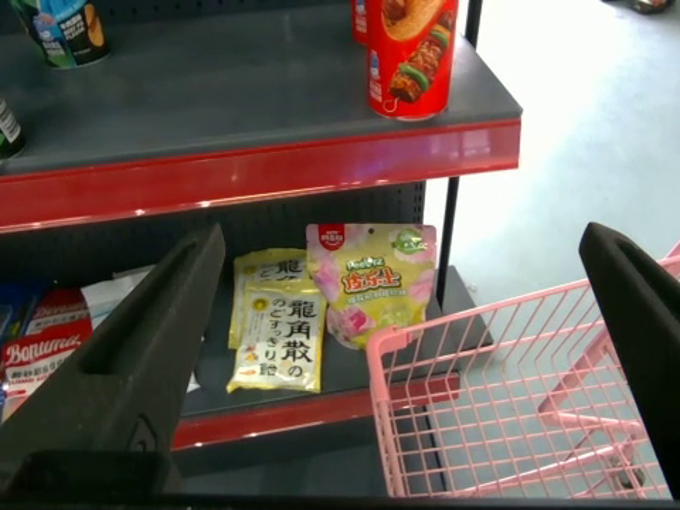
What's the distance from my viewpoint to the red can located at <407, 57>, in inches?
Somewhere near 12.8 in.
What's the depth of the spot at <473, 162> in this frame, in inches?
Estimated at 14.7 in.
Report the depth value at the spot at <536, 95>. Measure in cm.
Close to 220.7 cm.
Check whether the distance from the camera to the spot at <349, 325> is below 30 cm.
No.
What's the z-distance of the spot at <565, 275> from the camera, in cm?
I'd estimate 150.5 cm.
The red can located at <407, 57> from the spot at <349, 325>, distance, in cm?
It's about 42.0 cm.
